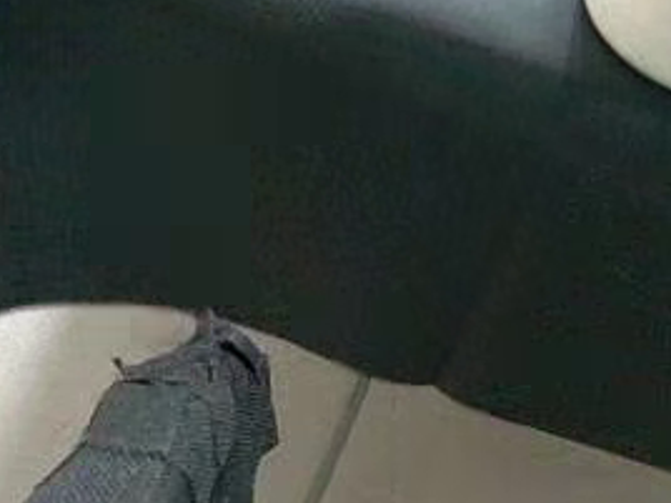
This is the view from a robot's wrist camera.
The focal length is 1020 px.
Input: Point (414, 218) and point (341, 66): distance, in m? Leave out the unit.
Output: 0.053
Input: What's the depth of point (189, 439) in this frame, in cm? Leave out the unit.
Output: 8.0
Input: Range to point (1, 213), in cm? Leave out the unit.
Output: 35.0
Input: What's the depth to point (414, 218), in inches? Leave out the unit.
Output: 12.1
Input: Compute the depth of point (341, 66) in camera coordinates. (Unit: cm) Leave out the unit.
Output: 28.2
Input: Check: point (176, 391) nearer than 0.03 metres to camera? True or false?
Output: false
